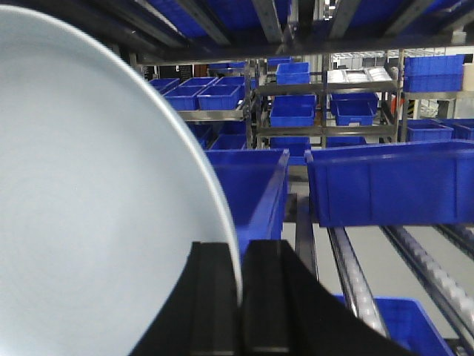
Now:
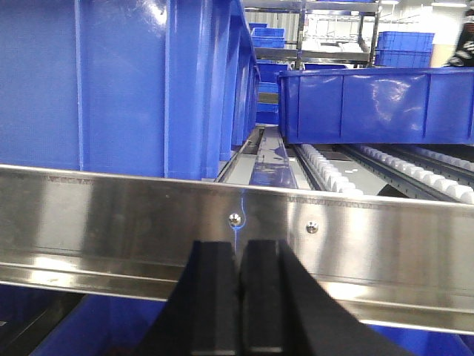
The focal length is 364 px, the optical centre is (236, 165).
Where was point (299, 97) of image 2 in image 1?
[328, 184]
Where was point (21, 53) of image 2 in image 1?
hidden
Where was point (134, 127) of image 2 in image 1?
hidden
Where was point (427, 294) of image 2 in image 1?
out of view
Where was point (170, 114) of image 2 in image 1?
hidden
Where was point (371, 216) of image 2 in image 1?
out of view
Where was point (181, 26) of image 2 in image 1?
hidden
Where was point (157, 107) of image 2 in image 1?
hidden
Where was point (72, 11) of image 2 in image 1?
hidden
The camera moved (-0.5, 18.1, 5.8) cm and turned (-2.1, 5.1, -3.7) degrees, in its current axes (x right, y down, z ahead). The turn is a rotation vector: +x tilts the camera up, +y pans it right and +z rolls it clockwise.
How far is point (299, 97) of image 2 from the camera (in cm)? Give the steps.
Match in image 1: (328, 184)
Lens distortion: small
Corrected for the turn = (328, 184) rotated by (2.1, -5.1, 3.7) degrees = (293, 175)
Disparity in y = 175 - 97 = 78 px
Pixels from centre = 175 - 165 = 10 px
Depth = (focal length * move down - pixels from centre * move ahead) / disparity = (364 * 18.1 - 10 * 5.8) / 78 = (6588.4 - 58) / 78 = 6530.4 / 78 = 83.7 cm
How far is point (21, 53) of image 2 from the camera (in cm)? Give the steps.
Match in image 1: hidden, so can't triangulate
Estimated depth ~ 26.9 cm
